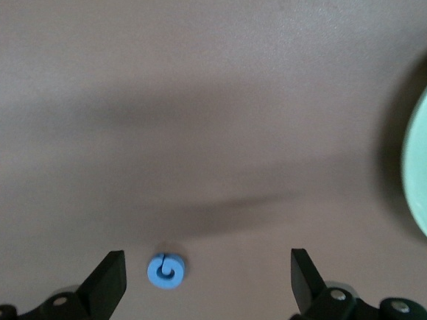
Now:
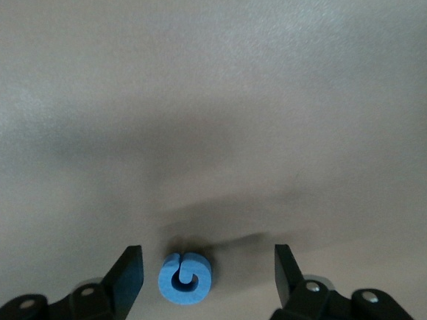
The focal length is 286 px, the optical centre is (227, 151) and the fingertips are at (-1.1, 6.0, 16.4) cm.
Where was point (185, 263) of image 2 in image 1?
[167, 261]
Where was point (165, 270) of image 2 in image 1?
[152, 264]
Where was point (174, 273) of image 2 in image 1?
[159, 266]
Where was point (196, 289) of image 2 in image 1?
[174, 278]
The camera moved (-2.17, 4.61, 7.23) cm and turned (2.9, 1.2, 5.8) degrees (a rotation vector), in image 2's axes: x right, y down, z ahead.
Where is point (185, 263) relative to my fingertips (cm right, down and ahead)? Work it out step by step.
Same point in image 1: (167, 261)
Lens distortion: small
Corrected for the turn = (167, 261) rotated by (-2.9, -1.2, -5.8) degrees = (172, 284)
Parallax in y = 284 - 263 = 21 px
Pixels from centre = 284 - 151 = 133 px
Depth = (focal length × move down - pixels from centre × move ahead) / parallax = (286 × 4.61 - 133 × 7.23) / 21 = (1318.46 - 961.59) / 21 = 356.87 / 21 = 17.0 cm
Right of the camera = (x - centre x) × depth / focal length = (185 - 227) × 17.0 / 286 = -2.5 cm
Down from the camera = (y - centre y) × depth / focal length = (263 - 151) × 17.0 / 286 = 6.7 cm
From the fingertips = (right, down, depth) - fingertips = (-2.5, 6.7, 17.0) - (-1.1, 6.0, 16.4) = (-1.4, 0.7, 0.6) cm
Between the fingers? maybe
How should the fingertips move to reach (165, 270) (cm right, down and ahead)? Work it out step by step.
Same point in image 1: (152, 264)
Lens distortion: small
Corrected for the turn = (152, 264) rotated by (-2.9, -1.2, -5.8) degrees = (157, 289)
Parallax in y = 289 - 270 = 19 px
Pixels from centre = 289 - 151 = 138 px
Depth = (focal length × move down - pixels from centre × move ahead) / parallax = (286 × 4.61 - 138 × 7.23) / 19 = (1318.46 - 997.74) / 19 = 320.72 / 19 = 16.9 cm
Right of the camera = (x - centre x) × depth / focal length = (165 - 227) × 16.9 / 286 = -3.7 cm
Down from the camera = (y - centre y) × depth / focal length = (270 - 151) × 16.9 / 286 = 7.0 cm
From the fingertips = (right, down, depth) - fingertips = (-3.7, 7.0, 16.9) - (-1.1, 6.0, 16.4) = (-2.6, 1.0, 0.5) cm
Between the fingers? maybe
